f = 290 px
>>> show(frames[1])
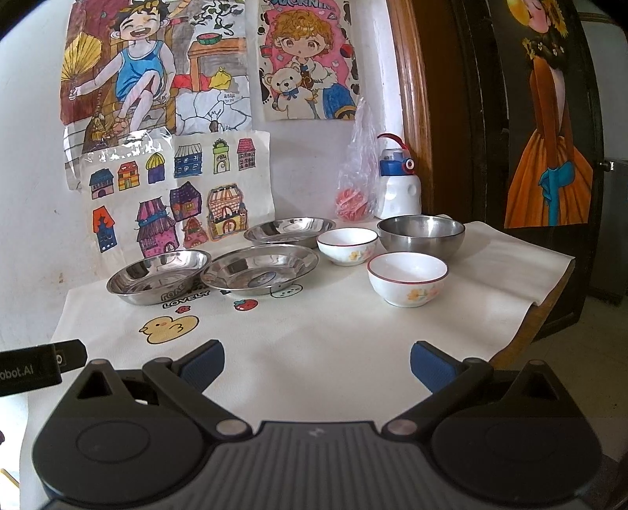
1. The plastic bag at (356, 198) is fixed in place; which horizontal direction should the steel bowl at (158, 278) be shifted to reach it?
right
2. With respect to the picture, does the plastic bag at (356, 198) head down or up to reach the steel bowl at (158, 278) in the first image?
down
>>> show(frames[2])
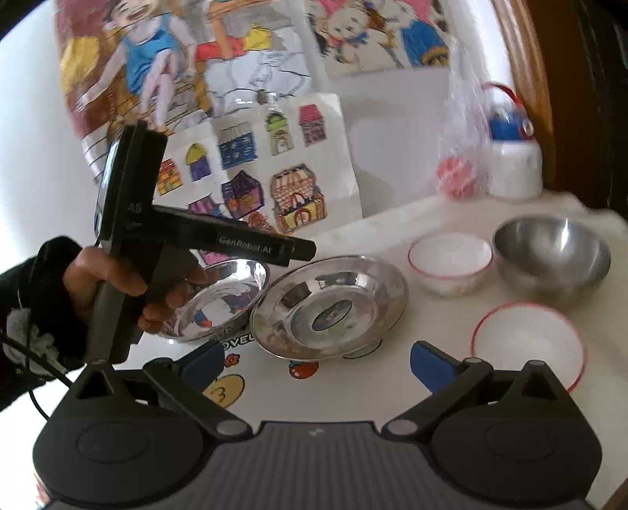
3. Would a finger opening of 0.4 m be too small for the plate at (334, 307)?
No
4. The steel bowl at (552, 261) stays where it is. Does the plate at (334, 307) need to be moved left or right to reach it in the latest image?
right
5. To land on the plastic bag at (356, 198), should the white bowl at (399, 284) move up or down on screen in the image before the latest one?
up
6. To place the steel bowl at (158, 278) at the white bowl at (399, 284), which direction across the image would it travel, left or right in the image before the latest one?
right
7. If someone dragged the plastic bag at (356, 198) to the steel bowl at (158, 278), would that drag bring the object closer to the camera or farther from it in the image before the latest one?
closer
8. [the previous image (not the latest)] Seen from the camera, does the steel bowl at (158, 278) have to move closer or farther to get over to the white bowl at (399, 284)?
closer
